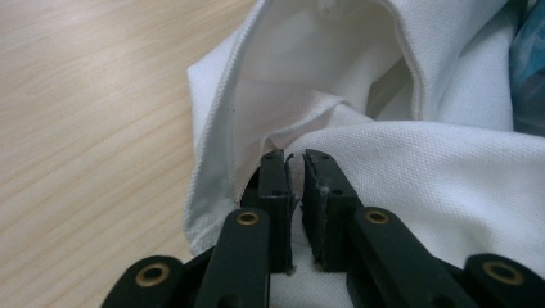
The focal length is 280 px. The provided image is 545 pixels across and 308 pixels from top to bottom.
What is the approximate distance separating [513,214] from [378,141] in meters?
0.048

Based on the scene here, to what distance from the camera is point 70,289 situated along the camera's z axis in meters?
0.111

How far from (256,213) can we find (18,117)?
17.0cm

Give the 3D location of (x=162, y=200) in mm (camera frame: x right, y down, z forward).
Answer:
(-51, 22, 130)

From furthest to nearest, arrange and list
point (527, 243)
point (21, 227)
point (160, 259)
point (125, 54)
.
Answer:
1. point (125, 54)
2. point (21, 227)
3. point (527, 243)
4. point (160, 259)

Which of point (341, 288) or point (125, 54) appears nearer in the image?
point (341, 288)

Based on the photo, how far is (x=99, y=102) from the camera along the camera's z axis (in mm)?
163

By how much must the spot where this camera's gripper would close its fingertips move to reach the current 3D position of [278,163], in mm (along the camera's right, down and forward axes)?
(-8, -4, -16)

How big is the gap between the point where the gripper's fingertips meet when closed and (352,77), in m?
0.063

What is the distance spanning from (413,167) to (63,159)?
0.162 meters

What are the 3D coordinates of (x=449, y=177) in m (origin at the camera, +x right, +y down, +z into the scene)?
(0.057, 0.008, 0.089)

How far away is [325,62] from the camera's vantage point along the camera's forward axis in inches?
5.71

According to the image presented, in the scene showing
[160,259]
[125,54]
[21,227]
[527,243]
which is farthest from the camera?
[125,54]

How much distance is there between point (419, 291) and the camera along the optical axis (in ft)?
0.154

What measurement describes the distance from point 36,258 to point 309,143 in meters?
0.125

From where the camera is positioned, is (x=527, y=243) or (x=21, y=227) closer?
(x=527, y=243)

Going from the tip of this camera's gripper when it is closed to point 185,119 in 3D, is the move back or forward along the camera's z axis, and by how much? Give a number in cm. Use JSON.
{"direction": "forward", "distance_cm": 4.1}

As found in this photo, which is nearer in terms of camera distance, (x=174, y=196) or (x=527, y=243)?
(x=527, y=243)

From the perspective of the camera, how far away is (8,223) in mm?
126

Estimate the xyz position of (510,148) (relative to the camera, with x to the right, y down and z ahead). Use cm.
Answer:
(7.2, -0.2, 8.4)

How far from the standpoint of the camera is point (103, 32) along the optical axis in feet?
0.651

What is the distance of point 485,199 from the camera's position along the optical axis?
0.090 metres

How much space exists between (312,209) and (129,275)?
5.0 cm

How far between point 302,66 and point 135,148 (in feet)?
0.319

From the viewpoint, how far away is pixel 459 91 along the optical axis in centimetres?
13.4

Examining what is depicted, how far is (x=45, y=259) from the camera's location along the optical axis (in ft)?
0.384

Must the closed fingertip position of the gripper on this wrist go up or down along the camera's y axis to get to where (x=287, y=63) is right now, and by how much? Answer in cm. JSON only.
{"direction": "up", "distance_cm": 5.4}
